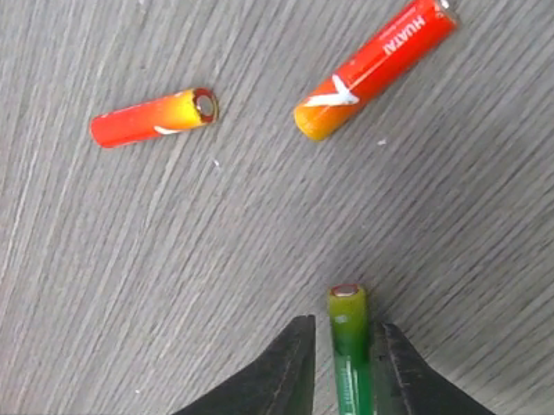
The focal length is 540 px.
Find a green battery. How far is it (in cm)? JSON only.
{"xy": [346, 299], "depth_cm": 14.3}
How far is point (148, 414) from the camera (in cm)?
21.5
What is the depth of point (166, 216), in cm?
17.4
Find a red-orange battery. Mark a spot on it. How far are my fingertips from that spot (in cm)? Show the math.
Where the fingertips would meet: pixel (343, 337), depth ≈ 14.9 cm
Red-orange battery: pixel (427, 20), depth ≈ 10.9 cm
Ahead = object depth − fingertip depth = 10.9 − 14.9 = -4.0 cm
Right of the fingertips ≈ 1.8 cm
Down from the fingertips ≈ -6.9 cm
Straight-line distance = √(ahead² + right² + down²) = √((-4.0)² + 1.8² + (-6.9)²) = 8.2 cm
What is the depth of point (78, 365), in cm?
22.6
